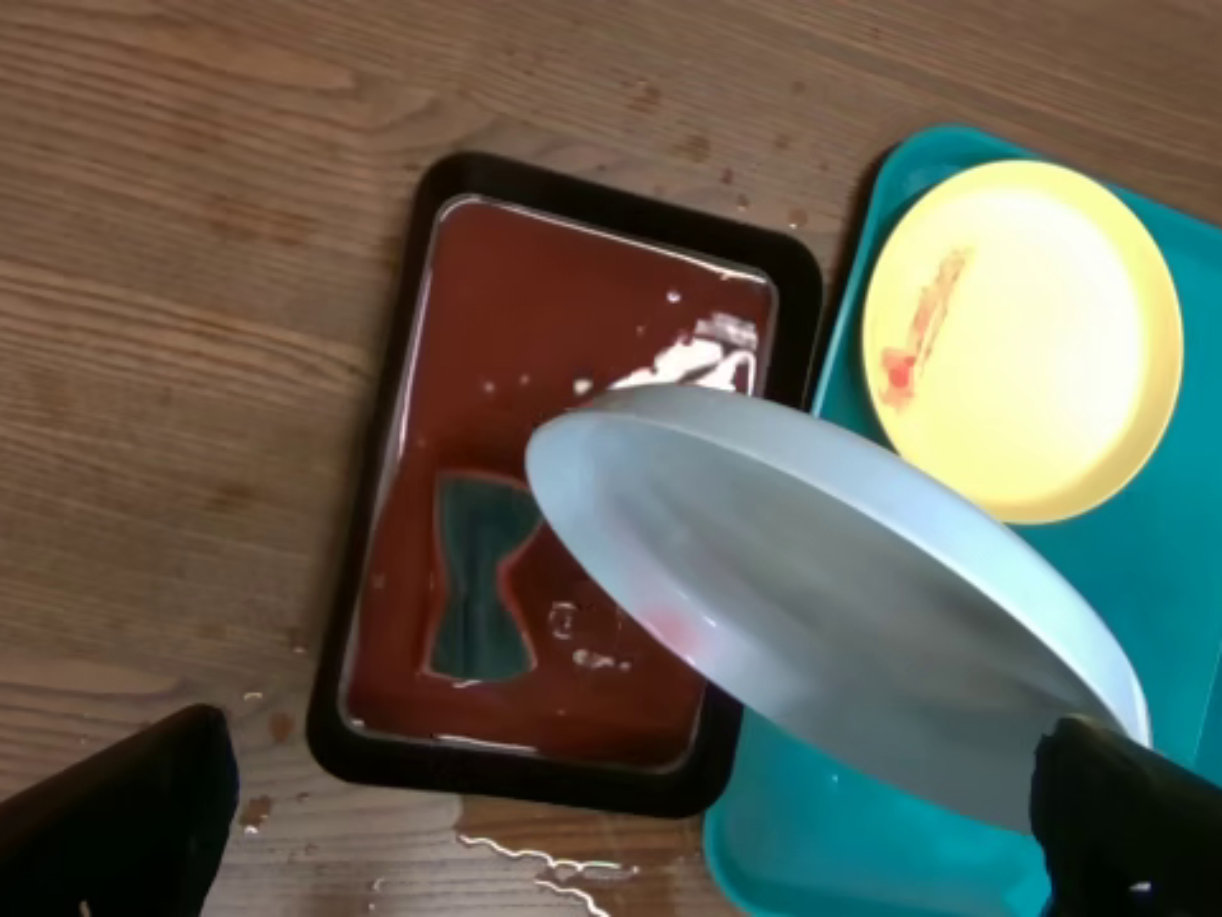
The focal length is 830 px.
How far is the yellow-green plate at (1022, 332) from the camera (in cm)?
45.6
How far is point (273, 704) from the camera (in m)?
0.371
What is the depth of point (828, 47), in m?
0.422
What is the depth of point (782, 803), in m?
0.419
